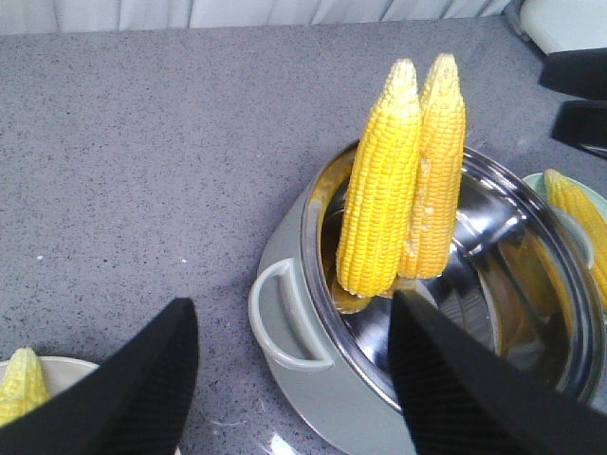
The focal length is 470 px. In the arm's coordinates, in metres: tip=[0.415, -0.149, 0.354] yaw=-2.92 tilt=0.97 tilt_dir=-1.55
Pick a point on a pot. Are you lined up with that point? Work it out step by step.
Pot: at (515, 284)
Where the gripper would land, going straight down: (176, 441)
Offset right in the picture ≈ 0.262 m
Offset up in the picture ≈ 0.119 m
Picture right, in the arm's axes = (cos(yaw), sin(yaw)) = (cos(-2.92), sin(-2.92)) = (-0.976, -0.220)
Picture up, in the arm's axes = (-sin(yaw), cos(yaw)) = (0.220, -0.976)
Move = offset right × picture right + offset up × picture up = 0.262 × (-0.976, -0.220) + 0.119 × (0.220, -0.976) = (-0.230, -0.174) m
Target = tip + move = (0.415, -0.149) + (-0.230, -0.174) = (0.185, -0.323) m
Distance to move = √((-0.230)² + (-0.174)²) = 0.288 m
Lined up (within 0.02 m)? 0.288 ≥ 0.02, so no
